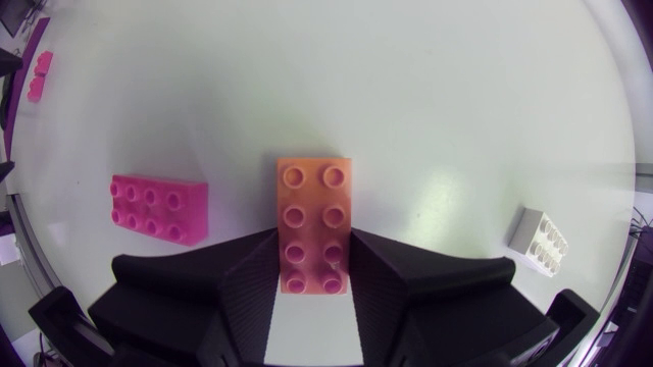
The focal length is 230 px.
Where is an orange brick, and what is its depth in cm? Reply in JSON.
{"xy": [313, 178], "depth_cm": 10.4}
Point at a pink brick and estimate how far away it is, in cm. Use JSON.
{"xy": [159, 205], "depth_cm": 9.6}
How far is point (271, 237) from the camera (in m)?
0.09
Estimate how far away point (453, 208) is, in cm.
11.5
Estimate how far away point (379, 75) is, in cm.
11.3
